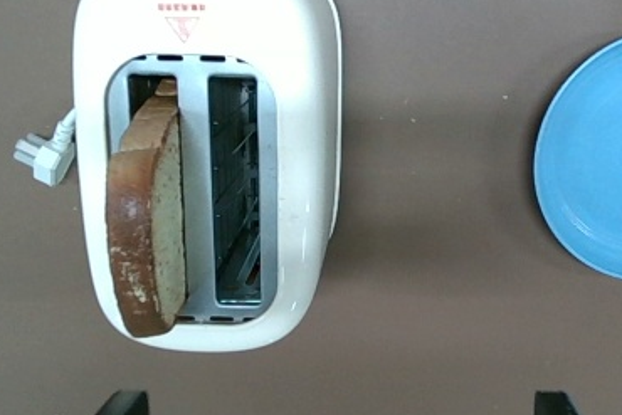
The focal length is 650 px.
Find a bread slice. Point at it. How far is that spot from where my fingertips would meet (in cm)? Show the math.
Where the fingertips would meet: pixel (344, 404), depth ≈ 16.4 cm
Bread slice: pixel (147, 247), depth ≈ 28.5 cm
Forward = object depth - fingertip depth = 28.5 - 16.4 = 12.1 cm
Right of the fingertips ≈ -9.4 cm
Down from the fingertips ≈ -2.3 cm
Distance = √(forward² + right² + down²) = √(12.1² + (-9.4)² + (-2.3)²) = 15.5 cm
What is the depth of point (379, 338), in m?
0.55
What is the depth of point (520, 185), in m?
0.52
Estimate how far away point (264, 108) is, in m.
0.34
